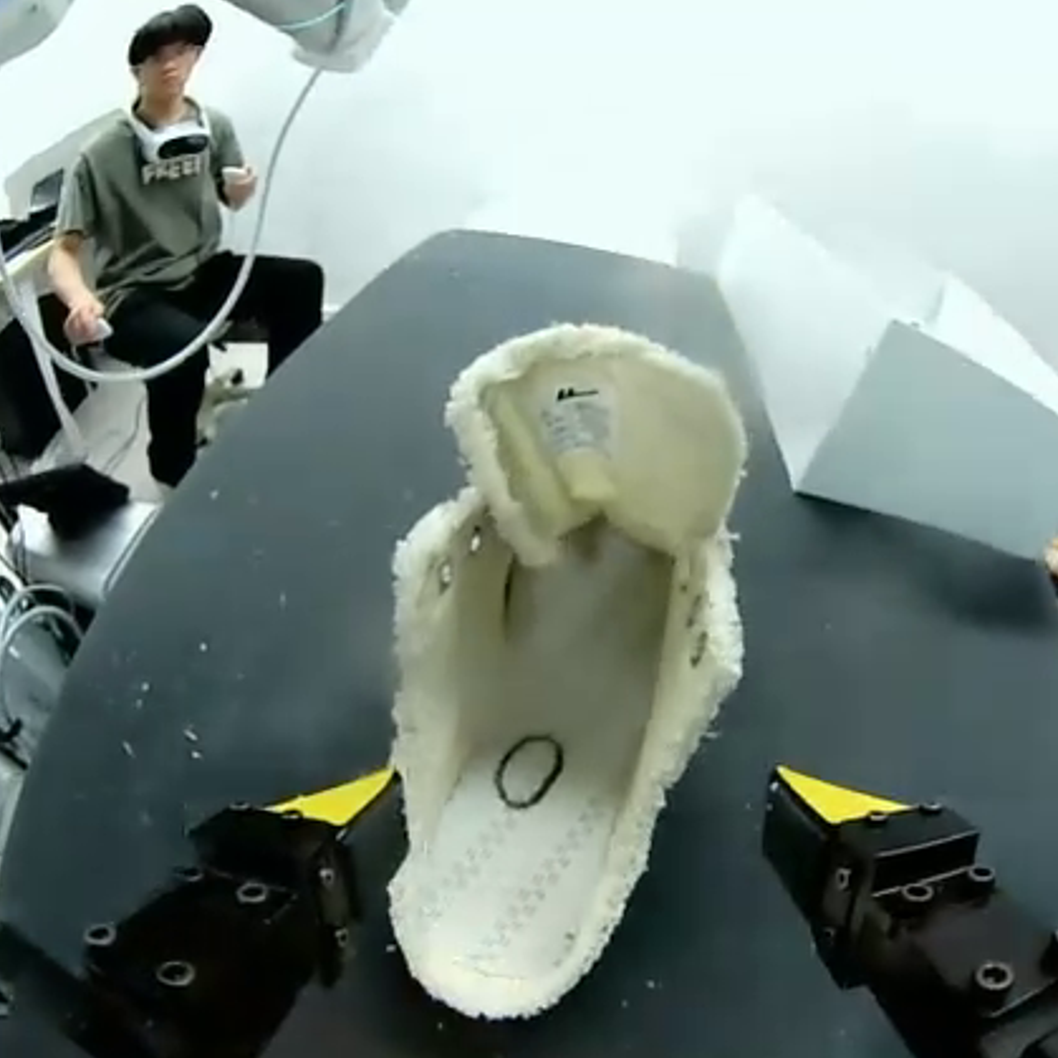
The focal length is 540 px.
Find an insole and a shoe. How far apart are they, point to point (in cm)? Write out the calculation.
Insole: at (513, 869), depth ≈ 16.5 cm
Shoe: at (523, 624), depth ≈ 21.1 cm
Gap in the image plane ≈ 8.2 cm
Depth gap = 21.1 - 16.5 = 4.6 cm
Straight-line distance = √(gap in the image plane² + depth gap²) = √(8.2² + 4.6²) = 9.4 cm
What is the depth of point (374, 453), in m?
0.288
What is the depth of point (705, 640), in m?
0.141
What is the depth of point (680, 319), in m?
0.464
